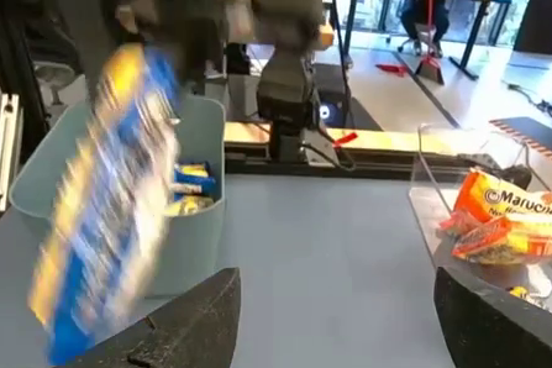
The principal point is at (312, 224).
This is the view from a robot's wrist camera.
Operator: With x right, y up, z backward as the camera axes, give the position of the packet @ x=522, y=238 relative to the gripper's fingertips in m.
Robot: (0.212, -0.002, -0.308)
